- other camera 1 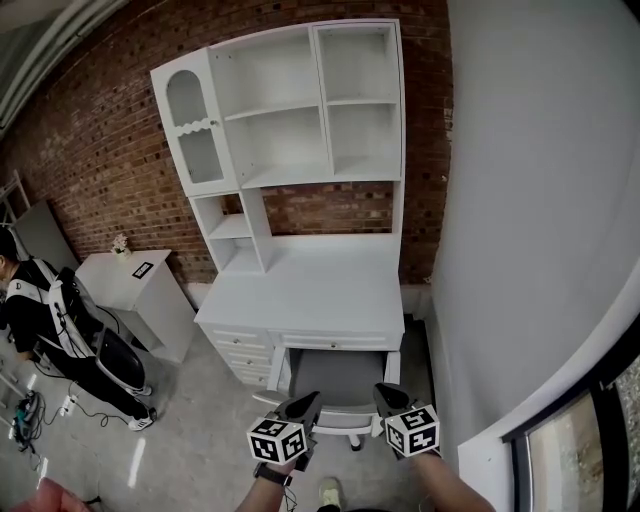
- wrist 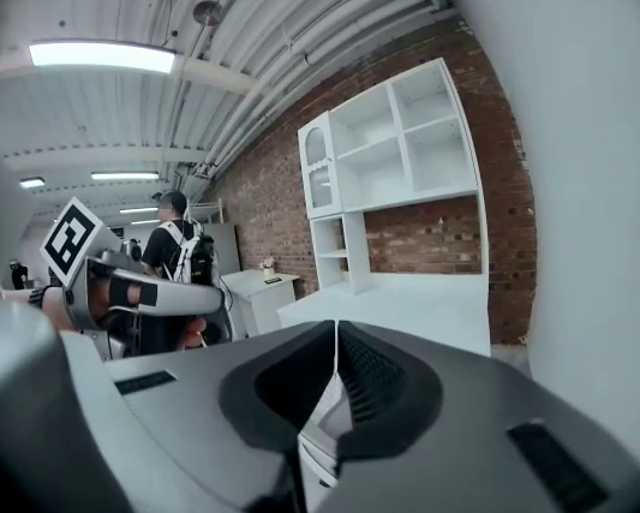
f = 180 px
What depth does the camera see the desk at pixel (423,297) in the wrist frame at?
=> Roughly 81.2 cm from the viewpoint.
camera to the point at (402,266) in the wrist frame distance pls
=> Maybe 112.0 cm.
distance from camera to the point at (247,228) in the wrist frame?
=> 253.7 cm.
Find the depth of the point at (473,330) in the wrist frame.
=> Close to 48.7 cm.
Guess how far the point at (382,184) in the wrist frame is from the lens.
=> I'd say 100.3 cm.
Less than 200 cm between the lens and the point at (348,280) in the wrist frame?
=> yes
